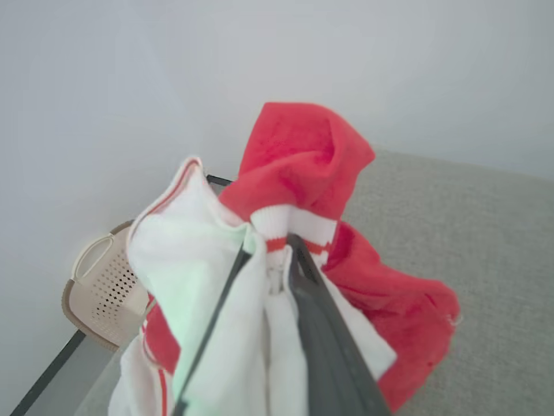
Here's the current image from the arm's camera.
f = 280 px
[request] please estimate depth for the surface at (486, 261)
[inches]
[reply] 8.8 inches
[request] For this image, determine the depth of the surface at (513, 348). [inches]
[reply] 7.2 inches
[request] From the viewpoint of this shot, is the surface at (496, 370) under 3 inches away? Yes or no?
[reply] No
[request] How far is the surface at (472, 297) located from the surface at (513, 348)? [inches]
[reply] 1.5 inches
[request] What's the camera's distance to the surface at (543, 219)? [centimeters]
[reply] 23.8 centimeters
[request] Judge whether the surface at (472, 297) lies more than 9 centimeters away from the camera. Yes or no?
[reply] Yes
